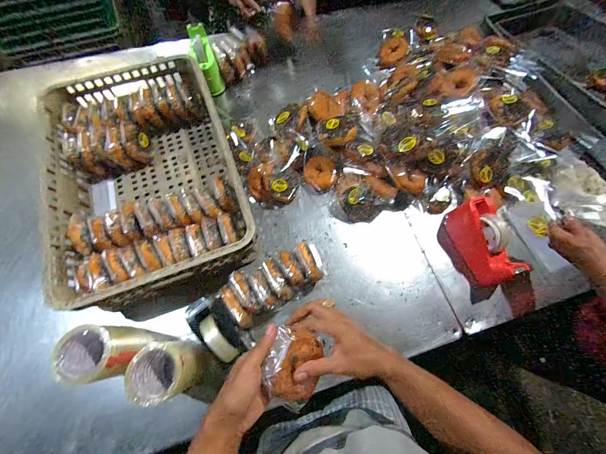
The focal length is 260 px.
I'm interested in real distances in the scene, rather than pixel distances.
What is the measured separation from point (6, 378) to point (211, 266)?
1.655 ft

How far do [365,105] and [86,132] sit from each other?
0.76 meters

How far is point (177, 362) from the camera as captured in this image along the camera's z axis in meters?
0.47

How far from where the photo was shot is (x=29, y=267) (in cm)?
65.7

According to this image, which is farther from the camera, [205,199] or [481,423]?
[205,199]

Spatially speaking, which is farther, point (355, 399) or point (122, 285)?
point (355, 399)

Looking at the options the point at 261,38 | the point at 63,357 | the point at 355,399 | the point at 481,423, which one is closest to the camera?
the point at 481,423

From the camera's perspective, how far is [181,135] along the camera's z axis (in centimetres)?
79.2

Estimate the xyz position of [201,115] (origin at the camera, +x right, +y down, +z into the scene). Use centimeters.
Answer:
(-30.8, -33.9, 78.8)

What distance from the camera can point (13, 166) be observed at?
0.89 meters

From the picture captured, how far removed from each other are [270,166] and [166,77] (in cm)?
42.0

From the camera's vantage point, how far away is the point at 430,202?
68.8 centimetres

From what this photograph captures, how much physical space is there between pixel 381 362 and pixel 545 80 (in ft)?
3.47

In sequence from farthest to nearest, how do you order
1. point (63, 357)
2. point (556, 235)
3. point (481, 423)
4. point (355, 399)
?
1. point (355, 399)
2. point (556, 235)
3. point (63, 357)
4. point (481, 423)

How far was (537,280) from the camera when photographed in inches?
25.89

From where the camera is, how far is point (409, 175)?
676 millimetres

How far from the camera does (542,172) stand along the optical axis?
0.73m

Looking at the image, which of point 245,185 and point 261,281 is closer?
point 261,281

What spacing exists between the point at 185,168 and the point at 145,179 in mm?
114

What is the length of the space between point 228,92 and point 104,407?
903mm

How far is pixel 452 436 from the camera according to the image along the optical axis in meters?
0.34

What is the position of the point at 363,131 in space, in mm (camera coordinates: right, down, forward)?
(168, -265, 714)

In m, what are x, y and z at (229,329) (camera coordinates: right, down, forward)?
(-0.151, 0.211, 0.535)
